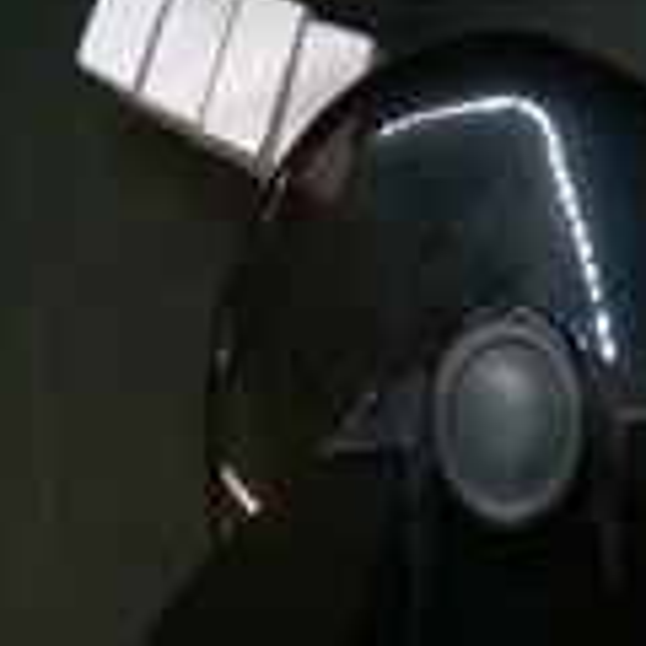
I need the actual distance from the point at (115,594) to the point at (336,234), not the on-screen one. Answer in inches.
6.8 in.
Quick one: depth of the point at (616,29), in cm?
26.1 cm.
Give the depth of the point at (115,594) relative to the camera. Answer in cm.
28.2 cm.
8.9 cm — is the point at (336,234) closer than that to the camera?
No.
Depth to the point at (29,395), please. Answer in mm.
299 mm.
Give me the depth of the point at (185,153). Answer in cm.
29.6 cm.
